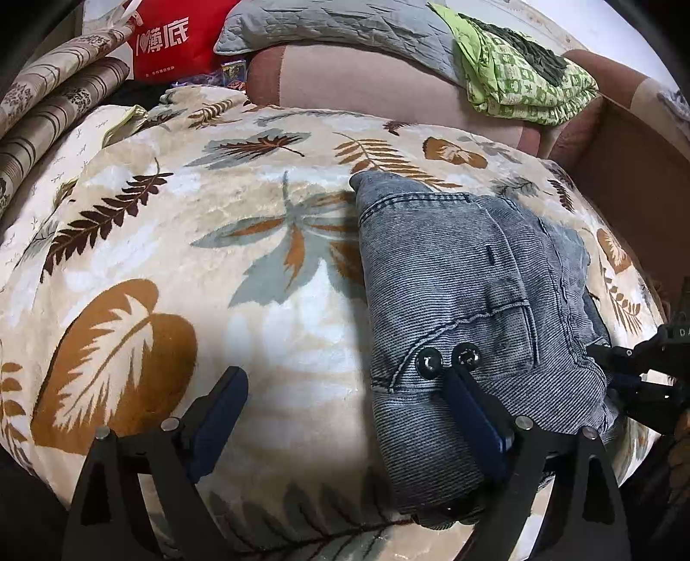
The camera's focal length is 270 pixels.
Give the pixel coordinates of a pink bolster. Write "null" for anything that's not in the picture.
(367, 90)
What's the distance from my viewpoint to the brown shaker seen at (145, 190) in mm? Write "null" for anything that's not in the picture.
null
